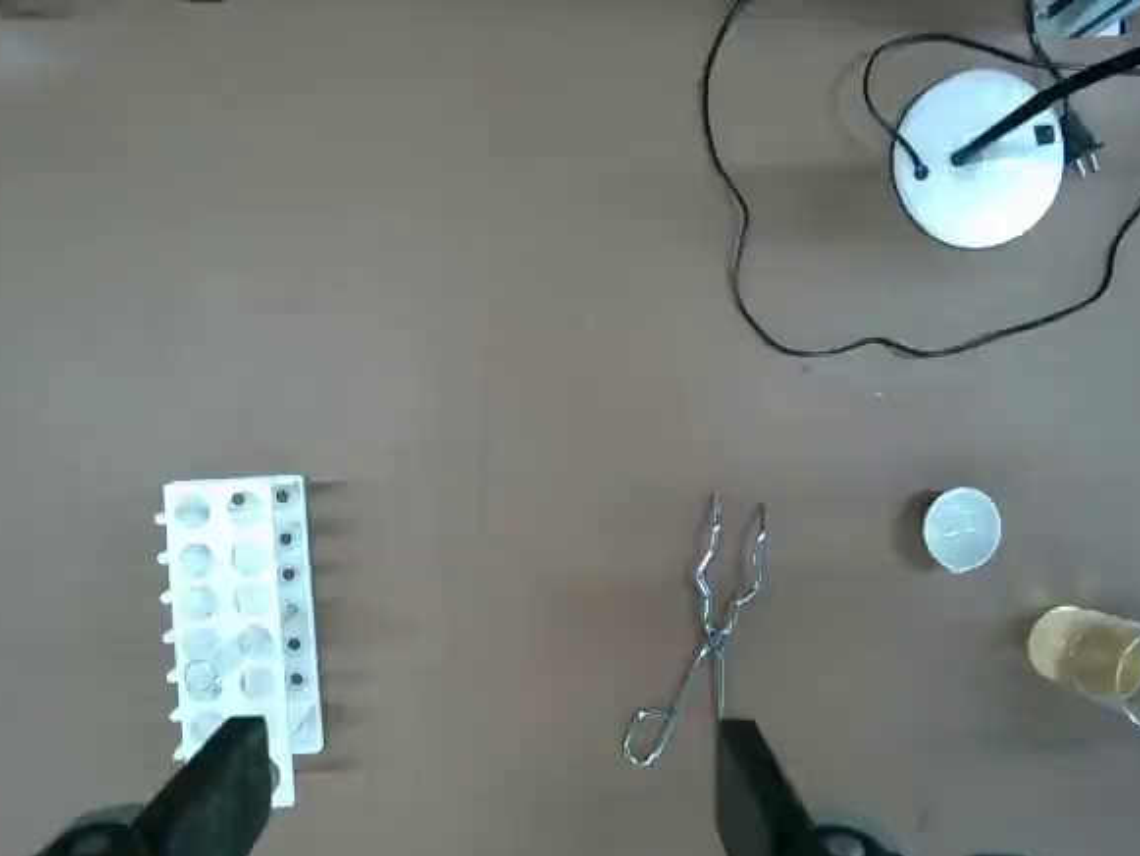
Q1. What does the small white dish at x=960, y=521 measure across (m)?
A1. 0.065 m

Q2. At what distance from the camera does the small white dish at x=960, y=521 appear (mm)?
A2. 612 mm

